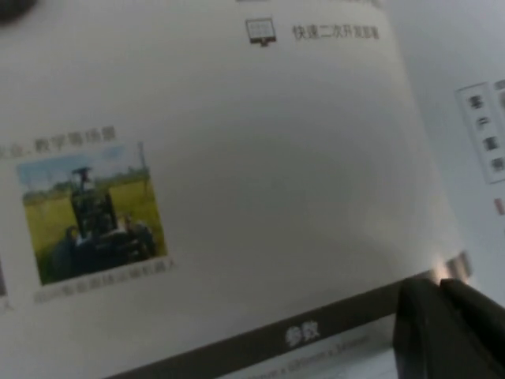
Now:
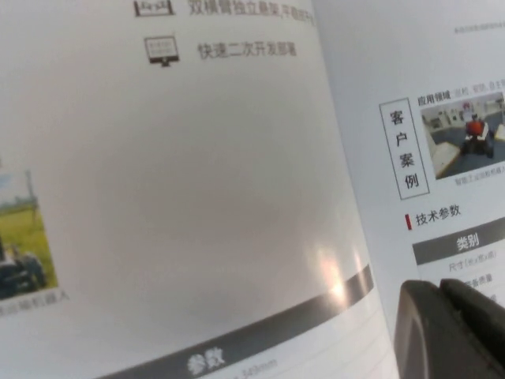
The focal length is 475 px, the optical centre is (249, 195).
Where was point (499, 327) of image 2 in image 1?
on the gripper
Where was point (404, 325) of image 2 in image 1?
on the gripper
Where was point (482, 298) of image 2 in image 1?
on the gripper
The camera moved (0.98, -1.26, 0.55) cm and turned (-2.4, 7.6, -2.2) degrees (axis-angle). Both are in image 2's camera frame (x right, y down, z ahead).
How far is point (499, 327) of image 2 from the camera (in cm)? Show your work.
In image 1: it moves with the camera, so can't triangulate
Depth ≈ 8.8 cm
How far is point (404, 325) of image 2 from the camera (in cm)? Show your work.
In image 1: it moves with the camera, so can't triangulate
Depth ≈ 10.9 cm
